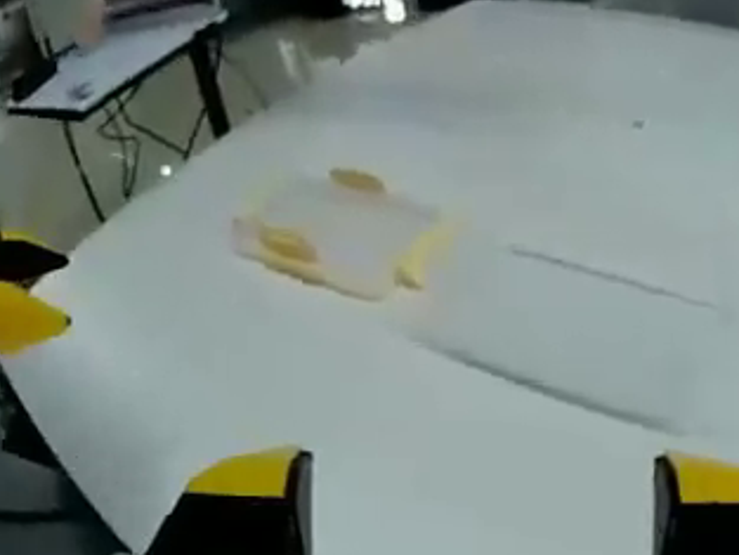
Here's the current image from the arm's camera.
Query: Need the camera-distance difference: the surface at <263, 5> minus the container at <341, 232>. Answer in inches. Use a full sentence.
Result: The depth of the surface at <263, 5> minus the depth of the container at <341, 232> comes out to 165.2 inches.
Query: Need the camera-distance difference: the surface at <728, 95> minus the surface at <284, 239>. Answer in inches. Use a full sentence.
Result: The depth of the surface at <728, 95> minus the depth of the surface at <284, 239> comes out to 5.0 inches.
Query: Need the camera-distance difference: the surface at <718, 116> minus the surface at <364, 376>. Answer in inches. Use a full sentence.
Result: The depth of the surface at <718, 116> minus the depth of the surface at <364, 376> comes out to 6.2 inches.
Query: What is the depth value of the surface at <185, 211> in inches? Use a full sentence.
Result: The distance between the lens and the surface at <185, 211> is 20.2 inches.
